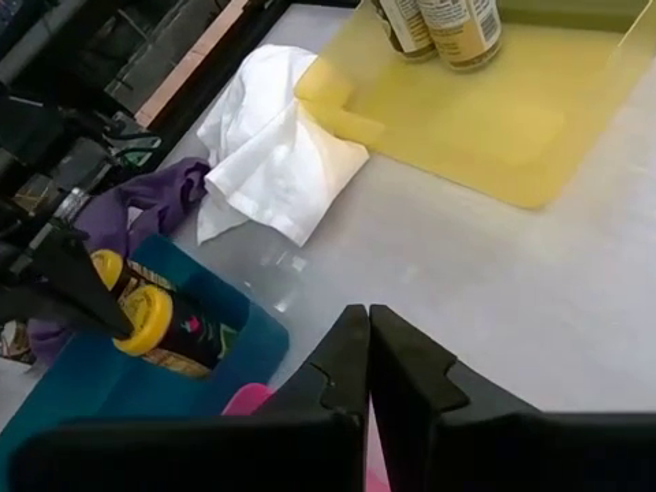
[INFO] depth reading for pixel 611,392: 250 millimeters
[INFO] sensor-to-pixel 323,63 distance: 435 millimeters
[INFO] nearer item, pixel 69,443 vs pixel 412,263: Pixel 69,443
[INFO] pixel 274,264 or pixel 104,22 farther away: Pixel 104,22
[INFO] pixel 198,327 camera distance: 334 millimeters
